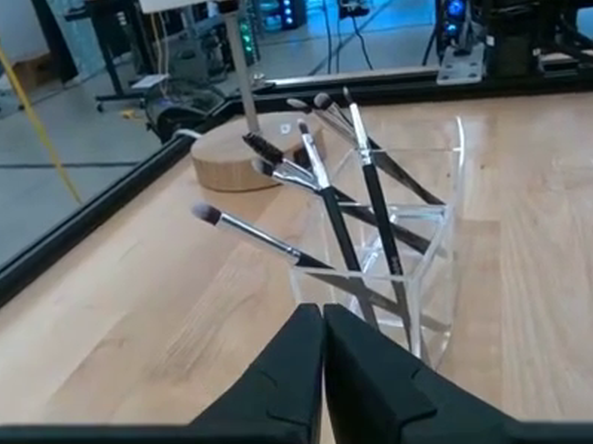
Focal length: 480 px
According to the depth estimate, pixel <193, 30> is 455.3 cm from the camera.
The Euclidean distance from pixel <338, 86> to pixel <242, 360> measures 49.1 cm.
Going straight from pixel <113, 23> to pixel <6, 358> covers 415.5 cm.
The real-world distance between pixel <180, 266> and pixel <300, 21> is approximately 512.8 cm.
